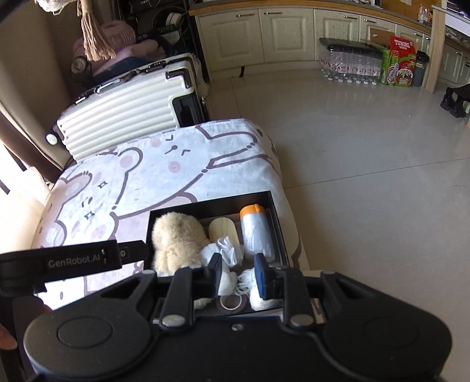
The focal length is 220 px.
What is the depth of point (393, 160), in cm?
65.9
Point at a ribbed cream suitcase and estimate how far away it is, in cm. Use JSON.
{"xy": [155, 97], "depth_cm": 51.5}
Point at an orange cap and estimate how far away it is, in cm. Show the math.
Position in the image: (253, 208)
Edges: (239, 213), (263, 207)
Span in pixels = sqrt((263 - 239)^2 + (213 - 207)^2) = 25 px
Actual span ≈ 4.0 cm
Distance from the camera = focal length * actual span / span in pixels = 220 * 4.0 / 25 = 35.2 cm
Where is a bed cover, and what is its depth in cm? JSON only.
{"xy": [105, 197], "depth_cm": 48.2}
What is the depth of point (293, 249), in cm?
36.3
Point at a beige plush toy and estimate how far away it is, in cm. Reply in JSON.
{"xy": [178, 236], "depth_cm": 29.8}
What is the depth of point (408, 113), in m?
0.848
